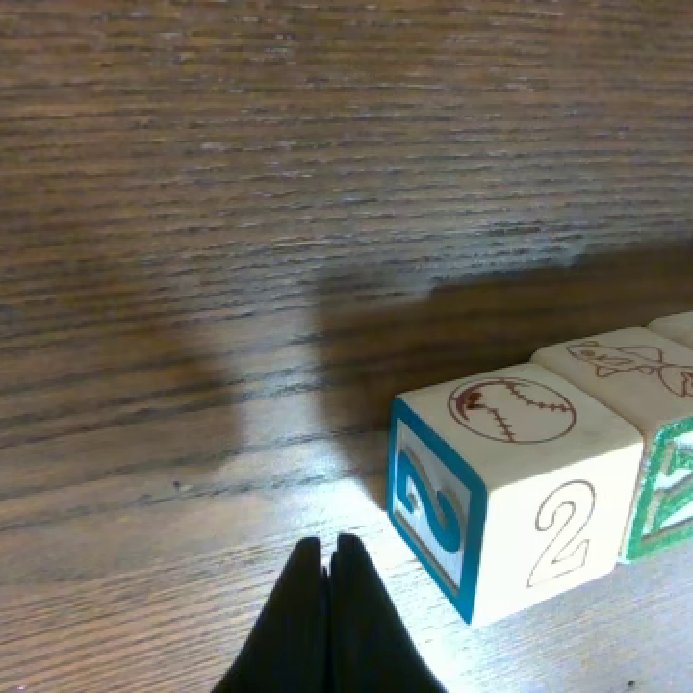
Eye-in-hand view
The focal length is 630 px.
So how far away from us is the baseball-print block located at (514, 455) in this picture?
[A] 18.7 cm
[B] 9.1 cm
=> B
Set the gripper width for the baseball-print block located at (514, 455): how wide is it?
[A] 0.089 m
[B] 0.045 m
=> B
